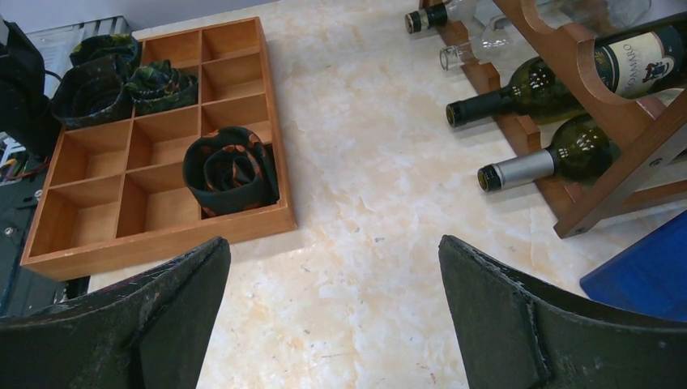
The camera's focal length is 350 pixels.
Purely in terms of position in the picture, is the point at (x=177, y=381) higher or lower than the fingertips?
Lower.
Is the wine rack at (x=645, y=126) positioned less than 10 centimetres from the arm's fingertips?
No.
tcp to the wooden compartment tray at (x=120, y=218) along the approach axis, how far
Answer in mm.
Around 132 millimetres.
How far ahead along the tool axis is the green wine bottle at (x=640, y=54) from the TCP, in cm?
Around 27.2 centimetres.
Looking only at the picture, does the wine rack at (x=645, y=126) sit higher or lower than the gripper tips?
Higher.
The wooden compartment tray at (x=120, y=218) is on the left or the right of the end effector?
Left.
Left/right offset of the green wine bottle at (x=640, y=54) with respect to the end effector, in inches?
Right 12.6 inches.
